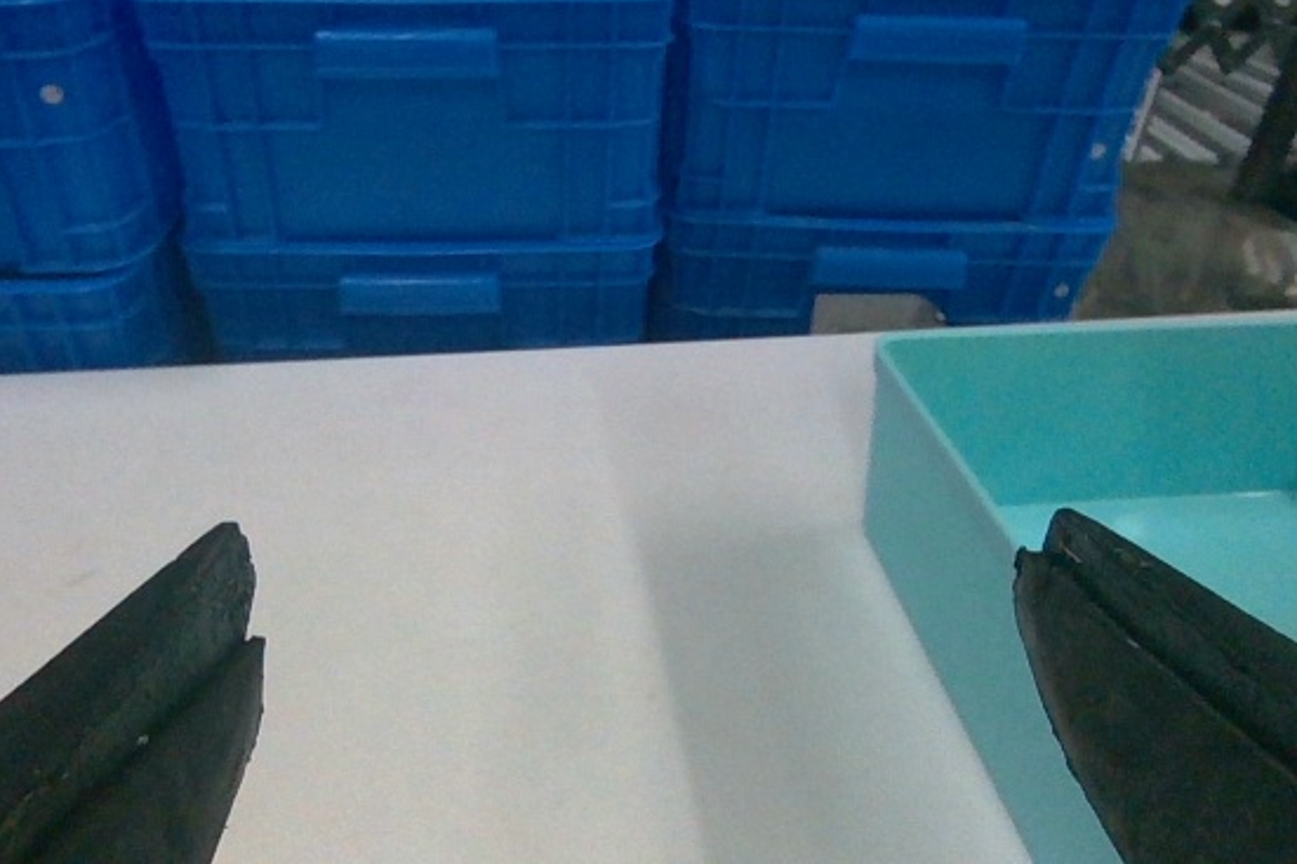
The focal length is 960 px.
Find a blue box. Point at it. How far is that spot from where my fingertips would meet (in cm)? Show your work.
Where the fingertips would meet: at (648, 537), depth ≈ 10.0 cm
Blue box: at (488, 109), depth ≈ 57.1 cm
Ahead = object depth - fingertip depth = 57.1 - 10.0 = 47.1 cm
Right of the fingertips ≈ -5.5 cm
Down from the fingertips ≈ -15.0 cm
Straight-line distance = √(ahead² + right² + down²) = √(47.1² + (-5.5)² + (-15.0)²) = 49.7 cm
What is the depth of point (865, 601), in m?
0.420
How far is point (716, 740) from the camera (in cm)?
35.9
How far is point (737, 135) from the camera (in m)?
0.632
